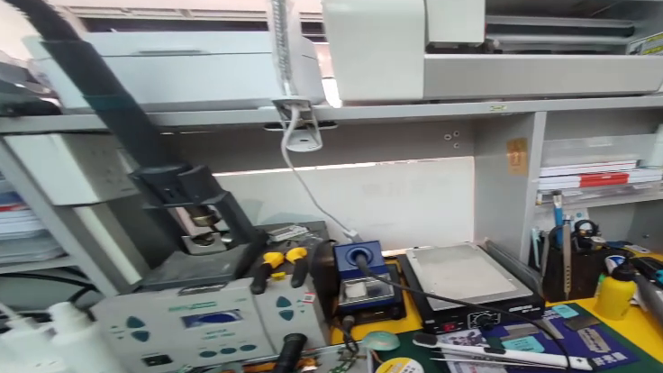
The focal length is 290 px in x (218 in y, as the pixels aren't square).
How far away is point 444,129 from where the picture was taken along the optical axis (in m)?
0.50

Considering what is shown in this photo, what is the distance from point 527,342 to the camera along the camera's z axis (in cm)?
24.7

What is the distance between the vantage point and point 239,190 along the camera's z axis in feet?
1.82

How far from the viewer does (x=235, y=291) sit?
30.1cm

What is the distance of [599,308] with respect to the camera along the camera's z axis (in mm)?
268

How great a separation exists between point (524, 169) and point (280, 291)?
35.0 cm

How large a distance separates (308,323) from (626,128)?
617 millimetres

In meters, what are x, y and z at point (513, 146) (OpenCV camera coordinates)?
(0.244, -0.078, 0.360)

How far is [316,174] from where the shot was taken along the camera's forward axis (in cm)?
51.9

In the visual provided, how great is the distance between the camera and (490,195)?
0.46m

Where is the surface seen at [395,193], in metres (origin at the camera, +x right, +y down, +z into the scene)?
(0.118, 0.016, 0.533)

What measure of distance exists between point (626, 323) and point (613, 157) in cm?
29.6

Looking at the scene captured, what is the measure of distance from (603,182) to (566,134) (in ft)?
0.50

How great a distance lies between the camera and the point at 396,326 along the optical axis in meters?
0.34

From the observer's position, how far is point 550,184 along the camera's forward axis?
32.6 centimetres

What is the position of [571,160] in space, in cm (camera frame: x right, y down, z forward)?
(32.4, -5.5, 33.7)

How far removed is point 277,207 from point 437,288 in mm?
335
